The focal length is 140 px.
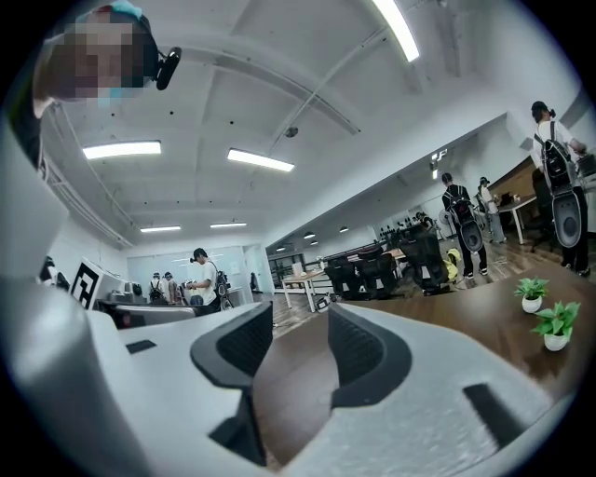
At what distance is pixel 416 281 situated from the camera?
1.462m

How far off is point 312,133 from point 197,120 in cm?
222.1

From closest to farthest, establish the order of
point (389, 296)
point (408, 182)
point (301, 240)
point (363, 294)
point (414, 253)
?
point (414, 253)
point (389, 296)
point (363, 294)
point (408, 182)
point (301, 240)

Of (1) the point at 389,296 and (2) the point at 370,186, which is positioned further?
(2) the point at 370,186

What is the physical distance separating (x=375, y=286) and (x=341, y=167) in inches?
103.49

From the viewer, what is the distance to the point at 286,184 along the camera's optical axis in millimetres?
4460

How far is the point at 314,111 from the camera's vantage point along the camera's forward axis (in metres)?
2.052

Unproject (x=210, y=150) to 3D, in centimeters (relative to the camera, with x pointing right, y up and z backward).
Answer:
(-187.4, 181.5, -245.6)

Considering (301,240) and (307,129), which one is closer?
(307,129)

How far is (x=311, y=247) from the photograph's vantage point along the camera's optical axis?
19.207 feet

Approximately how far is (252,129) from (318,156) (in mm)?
1744

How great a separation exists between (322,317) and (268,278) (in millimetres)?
5034

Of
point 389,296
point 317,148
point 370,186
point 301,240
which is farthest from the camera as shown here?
point 301,240

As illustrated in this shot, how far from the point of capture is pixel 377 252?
1668 mm

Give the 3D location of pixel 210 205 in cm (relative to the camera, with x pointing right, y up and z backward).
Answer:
(-318.3, 108.6, -457.6)

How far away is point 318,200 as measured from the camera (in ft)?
12.134

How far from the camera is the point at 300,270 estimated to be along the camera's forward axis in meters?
3.600

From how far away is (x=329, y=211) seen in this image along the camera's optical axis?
360.6 cm

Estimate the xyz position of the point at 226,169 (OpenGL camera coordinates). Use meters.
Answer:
(-1.823, 1.681, -3.155)

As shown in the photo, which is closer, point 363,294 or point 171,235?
point 363,294

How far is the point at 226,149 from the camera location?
101.58 inches

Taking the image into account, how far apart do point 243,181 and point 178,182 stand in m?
1.817

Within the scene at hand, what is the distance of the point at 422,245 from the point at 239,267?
220.50 inches
